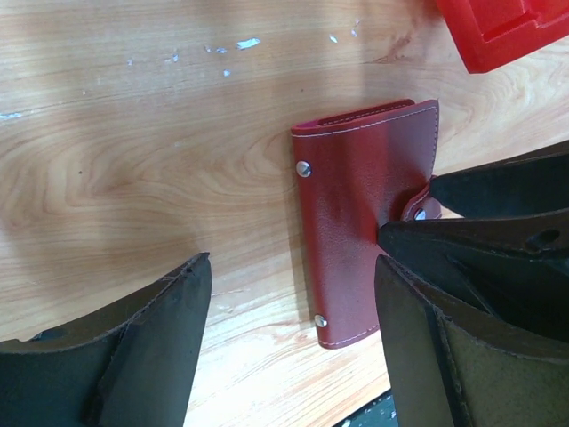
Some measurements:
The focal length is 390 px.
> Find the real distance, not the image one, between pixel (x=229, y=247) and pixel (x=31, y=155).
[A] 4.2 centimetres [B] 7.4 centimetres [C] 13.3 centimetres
[B]
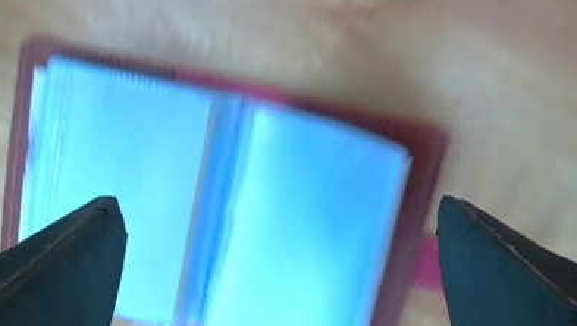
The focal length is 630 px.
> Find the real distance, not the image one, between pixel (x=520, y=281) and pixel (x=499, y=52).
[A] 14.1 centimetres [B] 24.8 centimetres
[A]
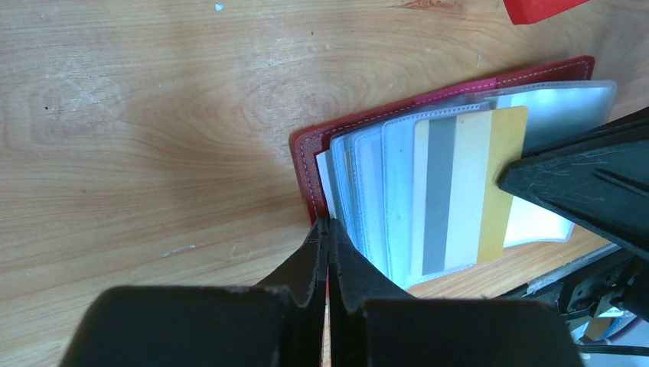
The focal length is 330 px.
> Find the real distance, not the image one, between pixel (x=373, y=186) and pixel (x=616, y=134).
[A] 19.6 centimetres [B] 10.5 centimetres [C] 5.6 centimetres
[B]
